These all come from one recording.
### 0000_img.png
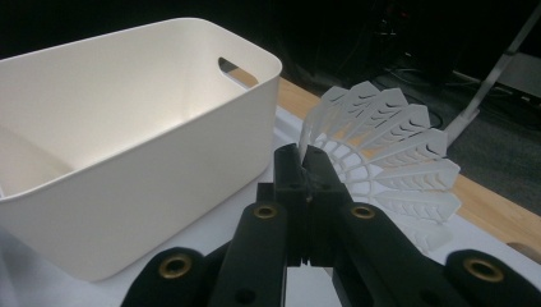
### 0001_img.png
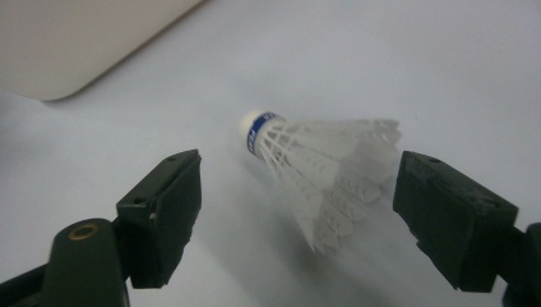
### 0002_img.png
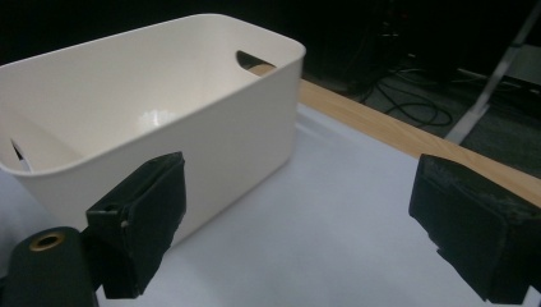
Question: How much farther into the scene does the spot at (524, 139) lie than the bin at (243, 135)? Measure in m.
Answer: 1.07 metres

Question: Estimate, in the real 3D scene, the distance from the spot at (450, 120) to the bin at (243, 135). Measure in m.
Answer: 1.54 metres

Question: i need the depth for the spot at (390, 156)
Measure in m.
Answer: 0.37 metres

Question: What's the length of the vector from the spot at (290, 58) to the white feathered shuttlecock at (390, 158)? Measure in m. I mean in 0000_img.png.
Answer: 1.44 metres

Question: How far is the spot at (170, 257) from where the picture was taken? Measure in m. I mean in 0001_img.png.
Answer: 0.07 metres

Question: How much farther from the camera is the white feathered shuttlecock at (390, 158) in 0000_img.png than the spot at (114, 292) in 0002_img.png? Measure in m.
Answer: 0.09 metres

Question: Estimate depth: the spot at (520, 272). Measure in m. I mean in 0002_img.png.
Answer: 0.06 metres

